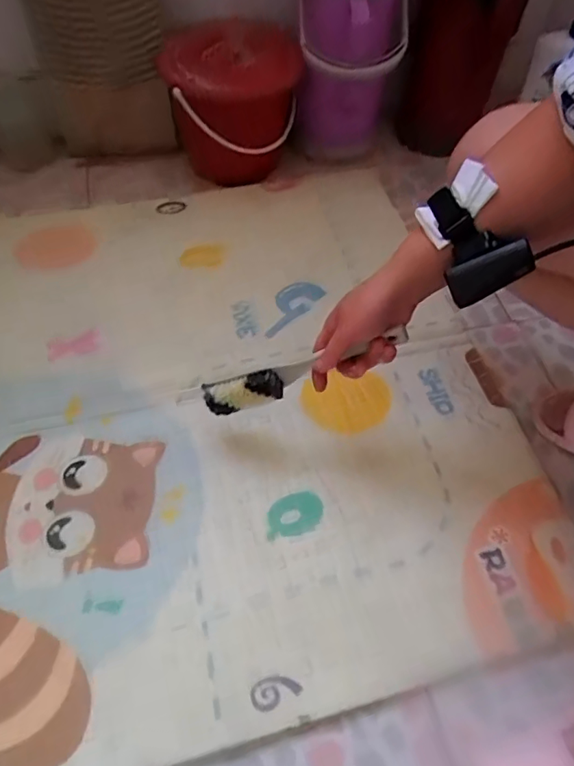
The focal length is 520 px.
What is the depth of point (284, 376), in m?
0.543
